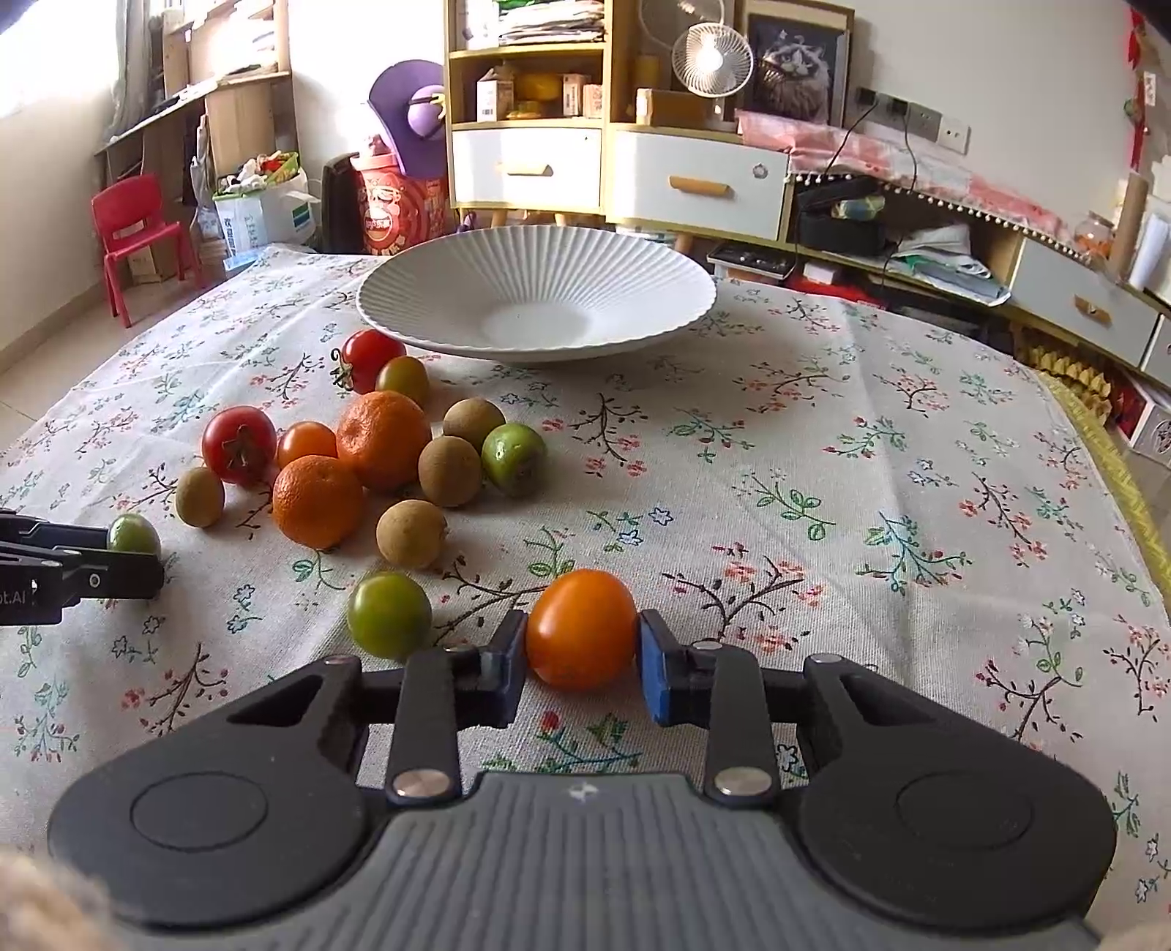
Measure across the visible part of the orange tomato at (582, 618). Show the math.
Real size ≈ 3.0 cm
Edges: (578, 692), (585, 569)
Apparent size = sqrt((585 - 578)^2 + (692 - 569)^2) = 123 px
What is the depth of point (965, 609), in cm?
16.0
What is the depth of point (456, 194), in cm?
111.0
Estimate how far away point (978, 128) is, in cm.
80.4
